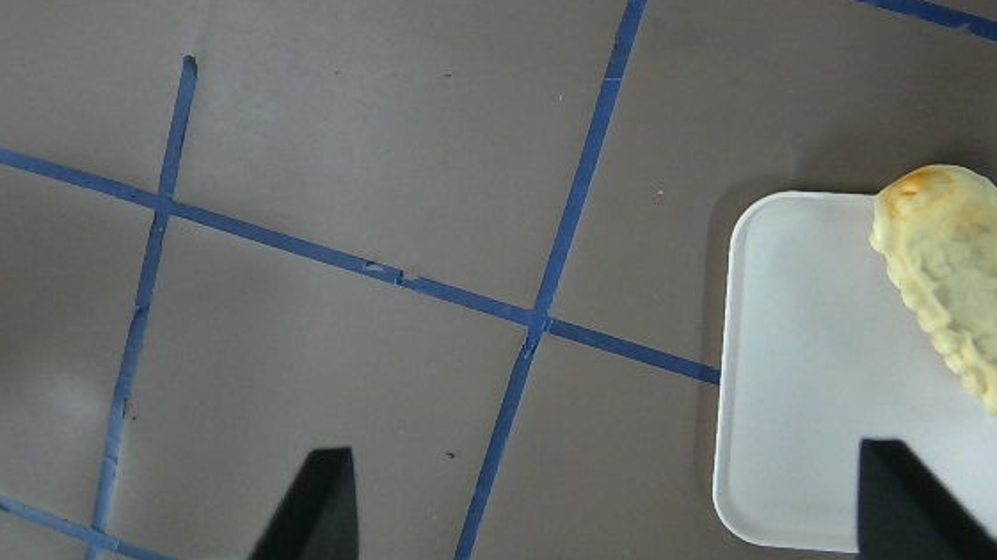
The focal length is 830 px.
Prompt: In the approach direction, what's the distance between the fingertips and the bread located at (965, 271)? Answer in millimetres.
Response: 263 millimetres

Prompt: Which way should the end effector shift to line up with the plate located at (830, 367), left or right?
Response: Right

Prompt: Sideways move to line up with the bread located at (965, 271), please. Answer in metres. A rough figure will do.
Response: 0.21 metres to the right

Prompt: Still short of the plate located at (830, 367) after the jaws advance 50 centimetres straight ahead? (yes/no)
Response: No

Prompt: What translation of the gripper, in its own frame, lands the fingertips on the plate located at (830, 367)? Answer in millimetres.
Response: 158 millimetres to the right, 98 millimetres down, 320 millimetres forward

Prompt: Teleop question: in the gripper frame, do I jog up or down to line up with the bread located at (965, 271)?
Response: Down

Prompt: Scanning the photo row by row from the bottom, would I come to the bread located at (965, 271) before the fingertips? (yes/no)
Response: No

